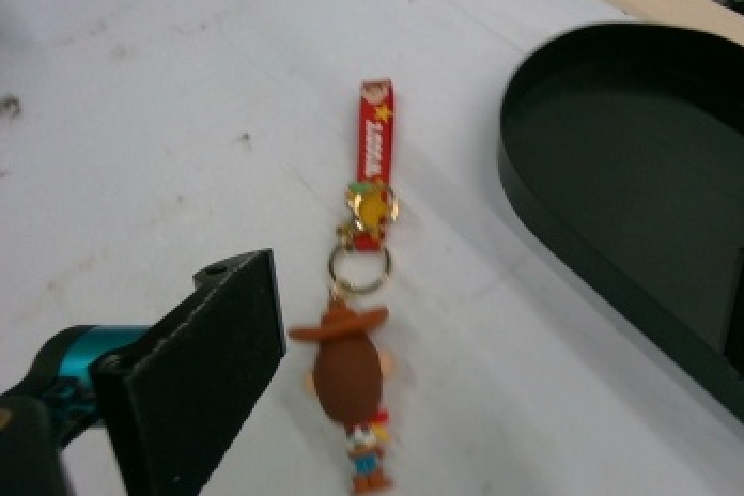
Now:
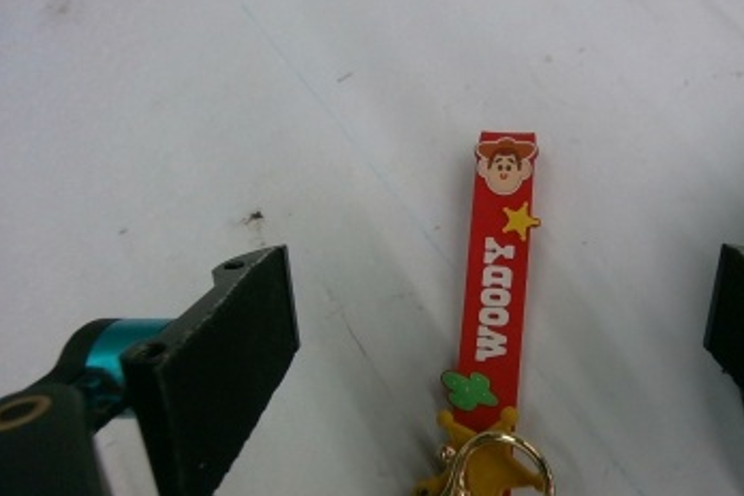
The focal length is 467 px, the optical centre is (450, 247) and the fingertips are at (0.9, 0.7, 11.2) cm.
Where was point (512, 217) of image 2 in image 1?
[379, 111]
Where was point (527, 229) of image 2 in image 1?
[388, 117]
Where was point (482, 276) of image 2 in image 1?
[366, 139]
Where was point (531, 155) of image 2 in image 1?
[388, 85]
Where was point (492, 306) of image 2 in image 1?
[372, 152]
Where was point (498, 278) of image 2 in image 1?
[374, 139]
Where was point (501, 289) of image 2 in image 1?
[376, 144]
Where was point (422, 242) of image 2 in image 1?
[336, 137]
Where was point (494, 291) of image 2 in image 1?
[373, 145]
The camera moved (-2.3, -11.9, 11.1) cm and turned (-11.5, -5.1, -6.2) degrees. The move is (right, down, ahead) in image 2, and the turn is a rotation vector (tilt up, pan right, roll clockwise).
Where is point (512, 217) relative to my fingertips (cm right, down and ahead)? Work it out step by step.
In image 1: (379, 111)
Lens distortion: small
With the camera's turn undone = (379, 111) rotated by (11.5, 5.1, 6.2) degrees = (438, -2)
Shift in y = -2 - 217 = -219 px
Pixels from centre = -2 - 247 = -249 px
Depth = (focal length * move down - pixels from centre * move ahead) / shift = (467 * (-11.9) - (-249) * 11.1) / (-219) = (-5557.3 - (-2763.9)) / (-219) = -2793.4 / (-219) = 12.8 cm
Right of the camera = (x - centre x) * depth / focal length = (512 - 450) * 12.8 / 467 = 1.7 cm
Down from the camera = (y - centre y) * depth / focal length = (217 - 247) * 12.8 / 467 = -0.8 cm
From the fingertips = (right, down, depth) - fingertips = (1.7, -0.8, 12.8) - (0.9, 0.7, 11.2) = (0.8, -1.5, 1.6) cm
Between the fingers? no
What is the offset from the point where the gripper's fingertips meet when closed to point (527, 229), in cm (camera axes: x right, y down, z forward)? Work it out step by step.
In image 1: (388, 117)
Lens distortion: small
With the camera's turn undone = (388, 117) rotated by (11.5, 5.1, 6.2) degrees = (447, 6)
Shift in y = 6 - 229 = -223 px
Pixels from centre = 6 - 247 = -241 px
Depth = (focal length * move down - pixels from centre * move ahead) / shift = (467 * (-11.9) - (-241) * 11.1) / (-223) = (-5557.3 - (-2675.1)) / (-223) = -2882.2 / (-223) = 12.9 cm
Right of the camera = (x - centre x) * depth / focal length = (527 - 450) * 12.9 / 467 = 2.1 cm
Down from the camera = (y - centre y) * depth / focal length = (229 - 247) * 12.9 / 467 = -0.5 cm
From the fingertips = (right, down, depth) - fingertips = (2.1, -0.5, 12.9) - (0.9, 0.7, 11.2) = (1.2, -1.2, 1.7) cm
Between the fingers? no
